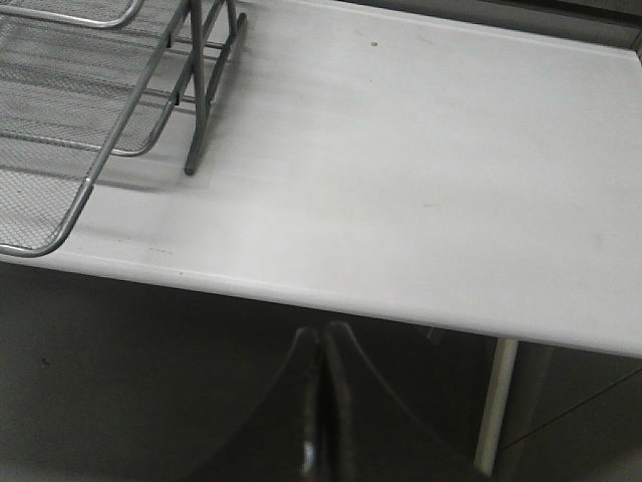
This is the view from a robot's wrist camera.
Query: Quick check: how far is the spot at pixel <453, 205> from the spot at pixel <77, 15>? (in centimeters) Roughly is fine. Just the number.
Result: 37
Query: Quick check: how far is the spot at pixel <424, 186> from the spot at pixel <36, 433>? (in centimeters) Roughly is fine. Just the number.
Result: 97
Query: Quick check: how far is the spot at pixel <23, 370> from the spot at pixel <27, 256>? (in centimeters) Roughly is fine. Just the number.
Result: 94
